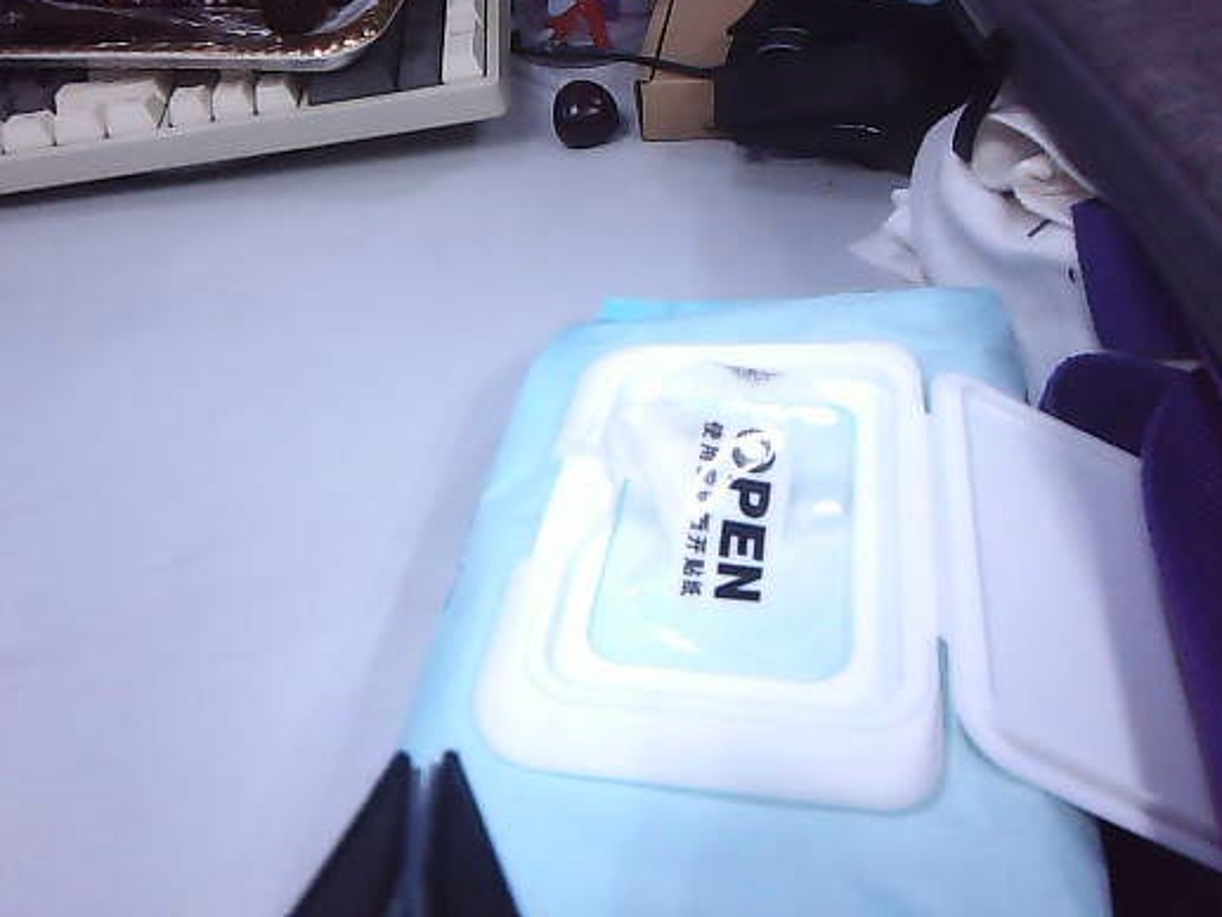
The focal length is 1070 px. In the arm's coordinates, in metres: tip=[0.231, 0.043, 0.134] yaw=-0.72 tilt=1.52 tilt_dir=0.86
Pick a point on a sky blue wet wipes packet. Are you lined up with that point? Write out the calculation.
Sky blue wet wipes packet: pixel (748, 861)
Going straight down, the gripper lands: below the image
Offset right in the image ≈ 0.033 m
Offset up in the image ≈ 0.043 m
Image right, in the arm's axes = (cos(yaw), sin(yaw)) = (cos(-0.72), sin(-0.72)) = (0.752, -0.659)
Image up, in the arm's axes = (-sin(yaw), cos(yaw)) = (0.659, 0.752)
Move = offset right × image right + offset up × image up = 0.033 × (0.752, -0.659) + 0.043 × (0.659, 0.752) = (0.053, 0.011) m
Target = tip + move = (0.231, 0.043) + (0.053, 0.011) = (0.284, 0.054) m
Length of the move = √(0.053² + 0.011²) = 0.054 m
Lined up (within 0.02 m)? 0.054 ≥ 0.02, so no
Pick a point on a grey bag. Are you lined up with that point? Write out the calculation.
Grey bag: pixel (1128, 17)
Going straight down, the gripper lands: below the image
Offset right in the image ≈ 0.151 m
Offset up in the image ≈ 0.208 m
Image right, in the arm's axes = (cos(yaw), sin(yaw)) = (cos(-0.72), sin(-0.72)) = (0.752, -0.659)
Image up, in the arm's axes = (-sin(yaw), cos(yaw)) = (0.659, 0.752)
Move = offset right × image right + offset up × image up = 0.151 × (0.752, -0.659) + 0.208 × (0.659, 0.752) = (0.251, 0.057) m
Target = tip + move = (0.231, 0.043) + (0.251, 0.057) = (0.482, 0.100) m
Length of the move = √(0.251² + 0.057²) = 0.257 m
Lined up (within 0.02 m)? 0.257 ≥ 0.02, so no
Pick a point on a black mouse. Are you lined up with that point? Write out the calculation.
Black mouse: pixel (816, 67)
Going straight down, the gripper lands: below the image
Offset right in the image ≈ 0.100 m
Offset up in the image ≈ 0.330 m
Image right, in the arm's axes = (cos(yaw), sin(yaw)) = (cos(-0.72), sin(-0.72)) = (0.752, -0.659)
Image up, in the arm's axes = (-sin(yaw), cos(yaw)) = (0.659, 0.752)
Move = offset right × image right + offset up × image up = 0.100 × (0.752, -0.659) + 0.330 × (0.659, 0.752) = (0.293, 0.182) m
Target = tip + move = (0.231, 0.043) + (0.293, 0.182) = (0.524, 0.225) m
Length of the move = √(0.293² + 0.182²) = 0.345 m
Lined up (within 0.02 m)? 0.345 ≥ 0.02, so no
